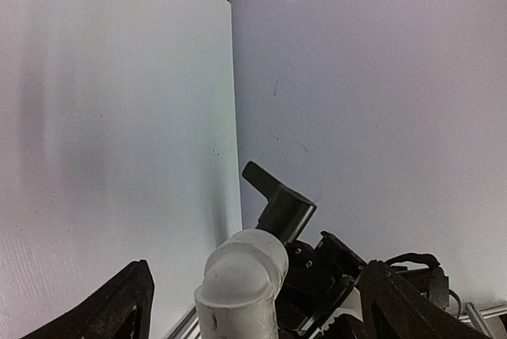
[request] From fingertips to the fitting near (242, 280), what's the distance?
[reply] 0.4 inches
